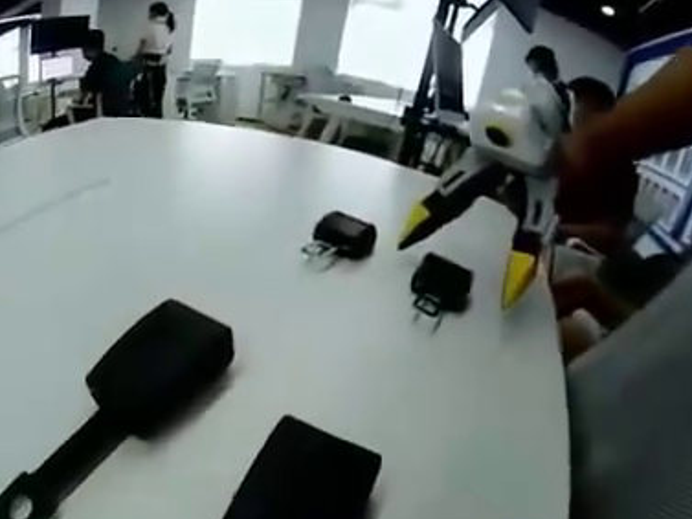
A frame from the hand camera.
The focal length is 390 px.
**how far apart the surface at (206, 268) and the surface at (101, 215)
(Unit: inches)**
Looks like 6.4 inches.

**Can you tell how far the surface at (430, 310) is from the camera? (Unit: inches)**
Approximately 11.9 inches.

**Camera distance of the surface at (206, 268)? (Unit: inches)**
It's about 11.5 inches away.

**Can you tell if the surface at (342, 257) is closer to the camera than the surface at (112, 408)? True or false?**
False.

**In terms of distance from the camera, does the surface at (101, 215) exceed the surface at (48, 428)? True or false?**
True.

